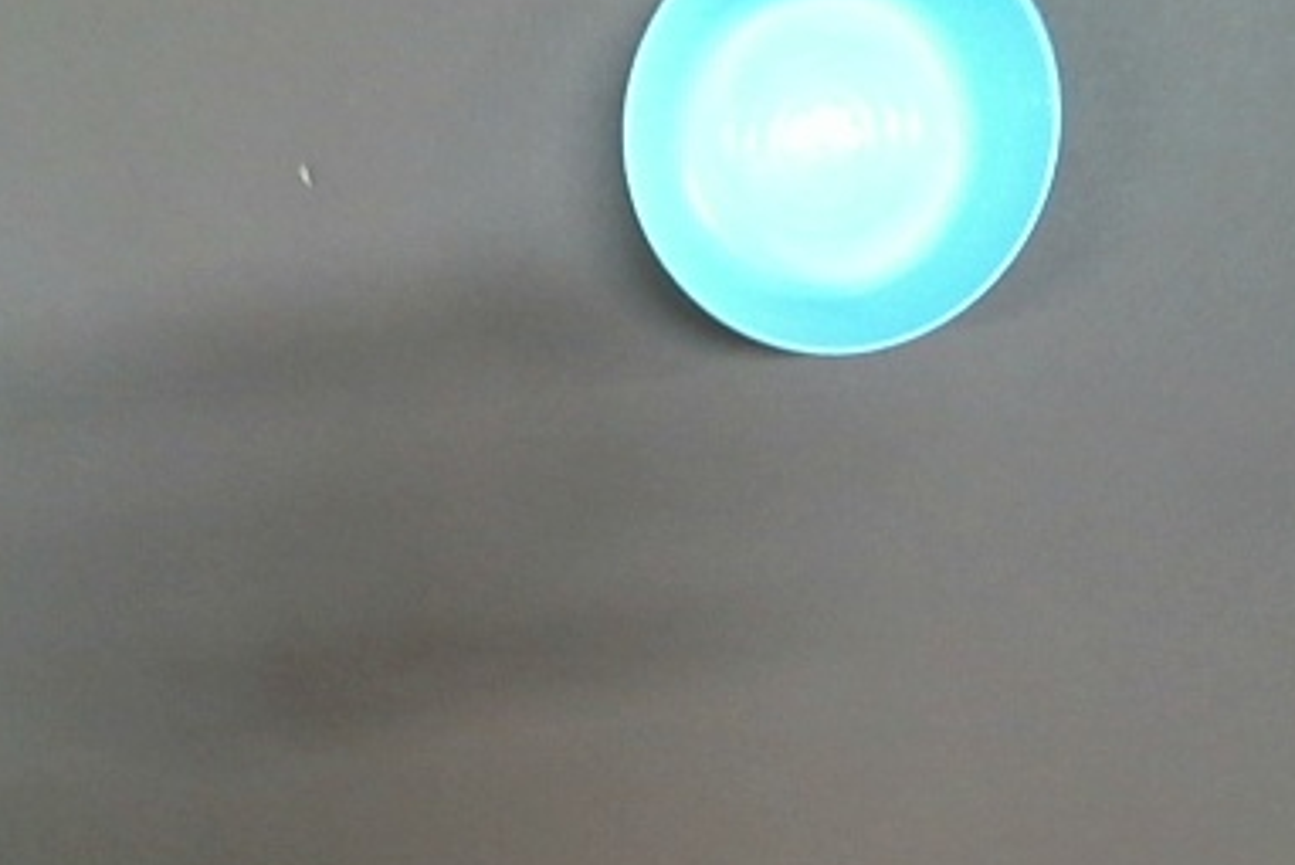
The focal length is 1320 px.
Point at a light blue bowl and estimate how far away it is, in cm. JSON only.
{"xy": [842, 83], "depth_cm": 39.3}
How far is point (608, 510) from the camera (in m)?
0.431
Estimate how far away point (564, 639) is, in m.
0.443
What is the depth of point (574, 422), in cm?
42.3
